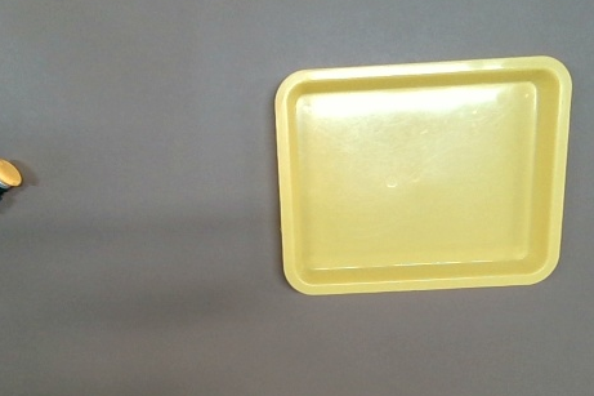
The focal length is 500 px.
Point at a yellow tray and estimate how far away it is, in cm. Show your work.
Pixel: (424, 170)
Edge pixels: (280, 182), (565, 169)
Apparent span = sqrt((565 - 280)**2 + (182 - 169)**2) = 285 px
Actual span ~ 32.9 cm
Depth = focal length * actual span / apparent span = 500 * 32.9 / 285 = 57.7 cm
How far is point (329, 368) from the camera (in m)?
0.665
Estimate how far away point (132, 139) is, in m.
0.605
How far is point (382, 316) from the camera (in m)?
0.647
